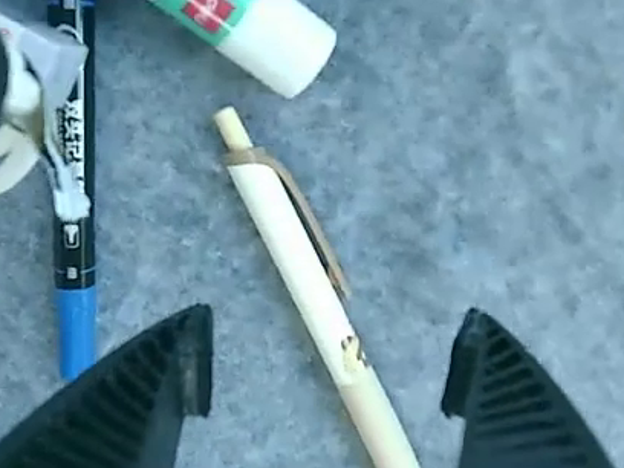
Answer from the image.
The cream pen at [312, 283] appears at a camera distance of 18 centimetres.
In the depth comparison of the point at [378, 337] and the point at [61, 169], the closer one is the point at [61, 169].
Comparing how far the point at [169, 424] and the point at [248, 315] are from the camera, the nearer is the point at [169, 424].
